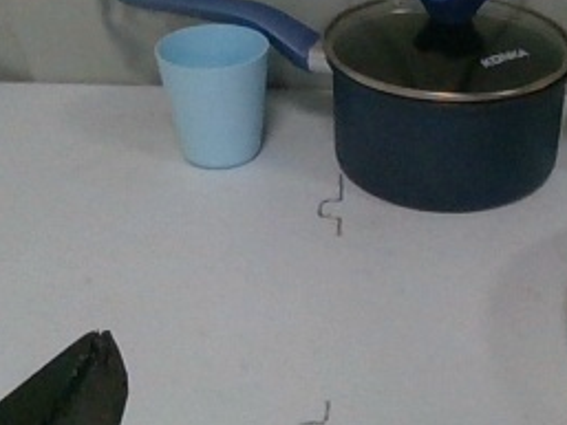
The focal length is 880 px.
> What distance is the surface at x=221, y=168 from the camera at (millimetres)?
The camera is 626 millimetres from the surface at x=221, y=168.
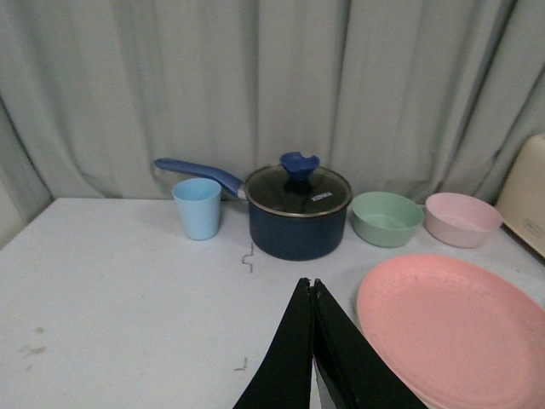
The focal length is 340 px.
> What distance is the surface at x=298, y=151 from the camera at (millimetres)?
The camera is 587 millimetres from the surface at x=298, y=151.
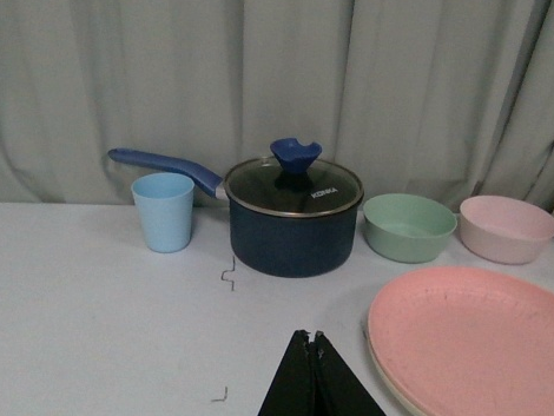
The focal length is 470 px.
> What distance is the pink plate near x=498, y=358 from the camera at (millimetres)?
The camera is 439 millimetres from the pink plate near x=498, y=358.
